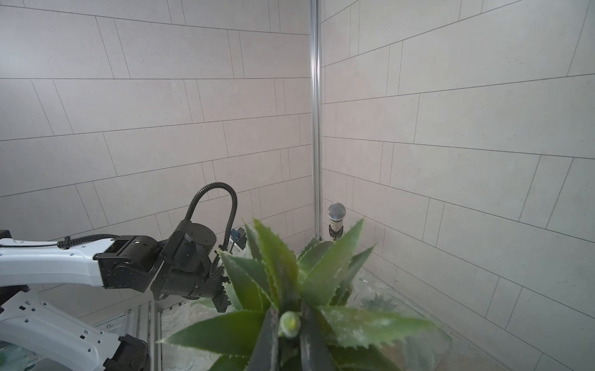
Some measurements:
What depth does the camera see the spot at (x=461, y=147) at? I need it in m. -> 0.507
closer to camera: the spot at (x=323, y=342) or the spot at (x=488, y=203)? -> spot at (x=323, y=342)
How far apart, point to point, are the spot at (x=488, y=203) and the spot at (x=510, y=279)? I need it in m. -> 0.162
